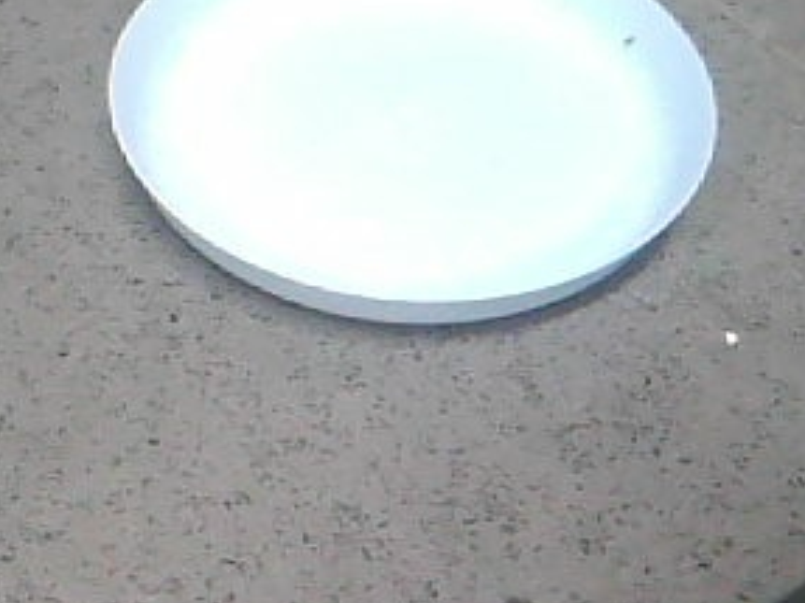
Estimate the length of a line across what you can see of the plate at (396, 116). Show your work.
Physical size ≈ 18.1 cm
Edge pixels: (113, 116), (713, 116)
Apparent size = 713 − 113 = 600 px
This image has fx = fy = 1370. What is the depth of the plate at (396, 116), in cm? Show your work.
Distance = focal length × physical size ÷ apparent size = 1370 × 18.1 ÷ 600 = 41.3 cm
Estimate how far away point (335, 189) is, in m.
0.416
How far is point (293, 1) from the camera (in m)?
0.472
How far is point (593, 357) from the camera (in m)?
0.381
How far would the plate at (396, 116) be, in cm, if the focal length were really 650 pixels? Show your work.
Distance = focal length × physical size ÷ apparent size = 650 × 18.1 ÷ 600 = 19.6 cm
